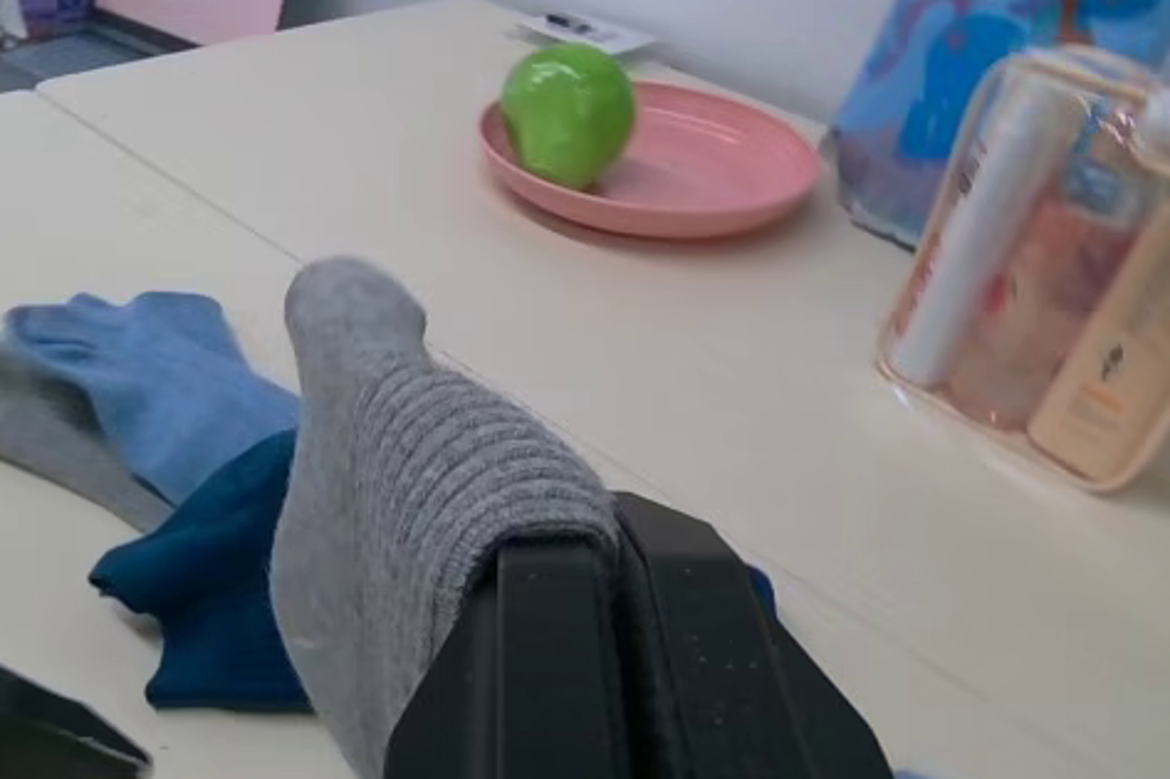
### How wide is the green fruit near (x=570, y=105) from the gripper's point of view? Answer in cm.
7.4 cm

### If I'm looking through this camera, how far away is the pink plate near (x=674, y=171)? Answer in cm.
57.2 cm

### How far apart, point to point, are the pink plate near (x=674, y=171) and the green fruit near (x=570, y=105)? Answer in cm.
9.2 cm

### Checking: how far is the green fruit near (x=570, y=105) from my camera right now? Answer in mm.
509 mm

